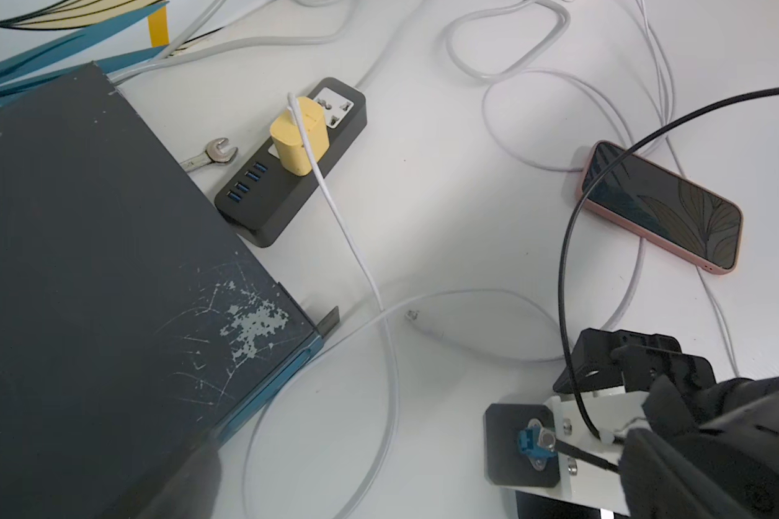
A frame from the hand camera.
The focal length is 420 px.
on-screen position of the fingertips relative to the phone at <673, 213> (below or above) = below
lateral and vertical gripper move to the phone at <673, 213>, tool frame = right: 9.3 in, down: 3.5 in
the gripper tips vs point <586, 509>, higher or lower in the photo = higher
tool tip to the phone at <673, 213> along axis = 11.1 in
